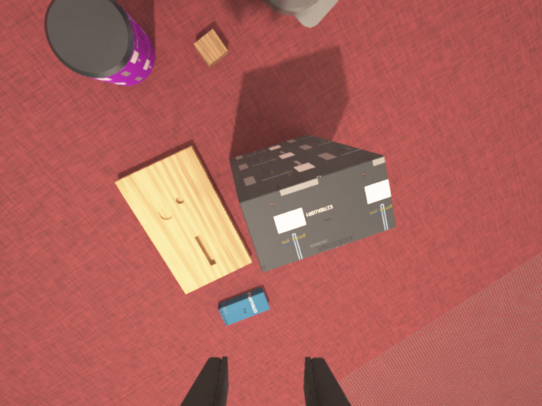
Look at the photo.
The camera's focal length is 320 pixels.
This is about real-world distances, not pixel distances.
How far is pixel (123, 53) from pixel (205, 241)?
Roughly 25.4cm
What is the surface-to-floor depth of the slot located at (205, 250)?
Roughly 1.1cm
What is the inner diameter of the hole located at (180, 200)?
Roughly 1.1cm
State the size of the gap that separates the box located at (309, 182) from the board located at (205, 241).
Roughly 2.7cm
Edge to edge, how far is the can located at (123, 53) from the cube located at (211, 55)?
Roughly 4.9cm
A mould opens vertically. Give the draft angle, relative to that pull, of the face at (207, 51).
Roughly 90 deg
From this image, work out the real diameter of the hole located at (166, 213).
Roughly 1.8cm
